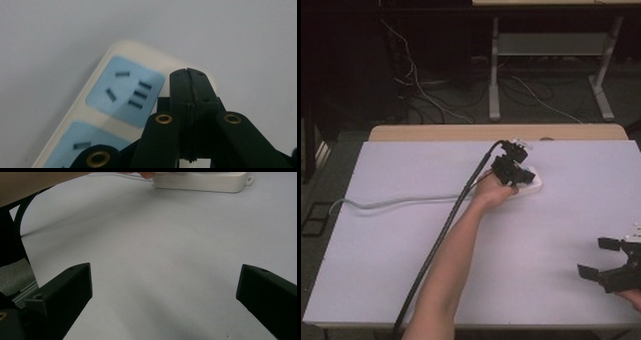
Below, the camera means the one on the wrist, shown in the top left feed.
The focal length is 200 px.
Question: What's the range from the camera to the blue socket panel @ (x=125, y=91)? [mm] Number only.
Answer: 114

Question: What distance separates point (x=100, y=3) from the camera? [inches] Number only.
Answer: 6.9

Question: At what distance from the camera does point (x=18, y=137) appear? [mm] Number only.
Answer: 129

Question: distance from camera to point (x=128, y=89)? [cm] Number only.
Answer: 11.5

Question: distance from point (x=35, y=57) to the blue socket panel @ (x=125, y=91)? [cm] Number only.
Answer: 7.9

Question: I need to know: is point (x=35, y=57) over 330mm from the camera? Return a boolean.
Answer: false

